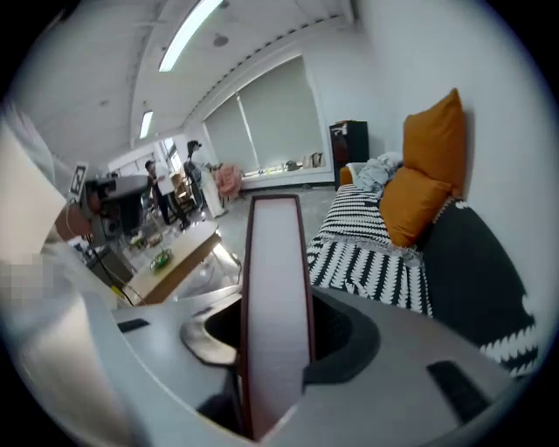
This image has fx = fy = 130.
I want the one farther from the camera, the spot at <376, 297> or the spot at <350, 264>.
spot at <350, 264>

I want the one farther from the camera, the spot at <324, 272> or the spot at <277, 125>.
spot at <277, 125>

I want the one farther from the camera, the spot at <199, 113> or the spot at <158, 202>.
spot at <199, 113>

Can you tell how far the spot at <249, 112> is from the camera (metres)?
2.41

